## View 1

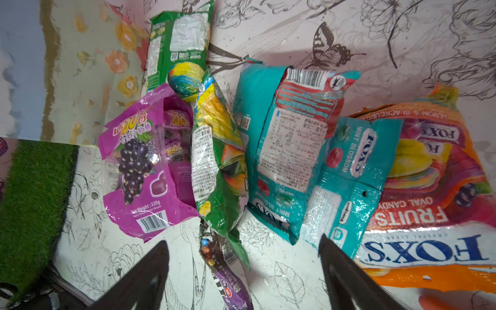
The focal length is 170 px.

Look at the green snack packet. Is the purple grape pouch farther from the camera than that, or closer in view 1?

farther

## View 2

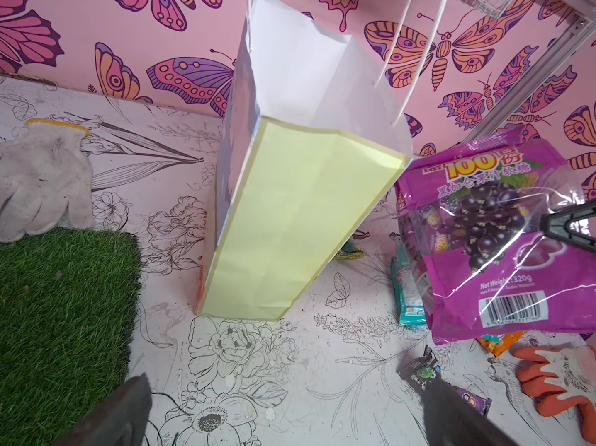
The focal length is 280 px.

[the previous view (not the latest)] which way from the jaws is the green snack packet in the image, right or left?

left

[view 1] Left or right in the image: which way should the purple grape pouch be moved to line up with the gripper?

right

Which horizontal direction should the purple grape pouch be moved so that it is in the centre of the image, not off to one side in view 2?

left

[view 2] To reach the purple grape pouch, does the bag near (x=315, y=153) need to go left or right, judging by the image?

right

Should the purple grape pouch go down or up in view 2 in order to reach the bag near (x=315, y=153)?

up

